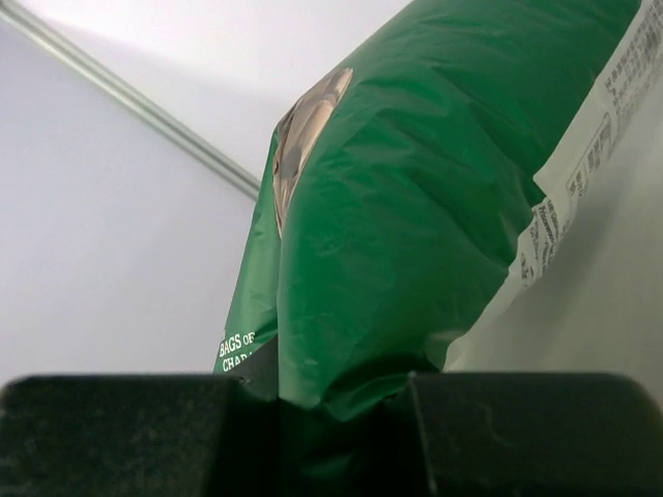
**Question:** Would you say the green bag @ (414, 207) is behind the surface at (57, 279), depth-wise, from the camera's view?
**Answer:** No.

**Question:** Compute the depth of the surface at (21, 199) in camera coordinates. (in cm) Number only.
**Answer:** 63.8

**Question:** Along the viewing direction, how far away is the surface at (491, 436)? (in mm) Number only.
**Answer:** 31

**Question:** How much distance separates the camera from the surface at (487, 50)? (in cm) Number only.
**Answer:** 11.8

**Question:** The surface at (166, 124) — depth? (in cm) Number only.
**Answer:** 73.0

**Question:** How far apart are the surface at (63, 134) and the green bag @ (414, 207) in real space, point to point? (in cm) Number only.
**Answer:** 77.4

